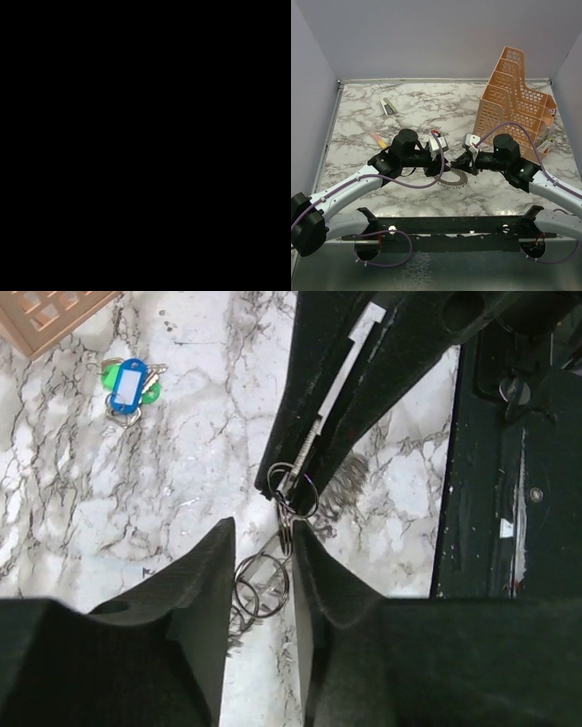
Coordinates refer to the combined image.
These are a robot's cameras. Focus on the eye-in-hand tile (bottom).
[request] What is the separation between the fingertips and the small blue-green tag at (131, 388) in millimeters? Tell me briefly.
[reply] Something like 234 mm.
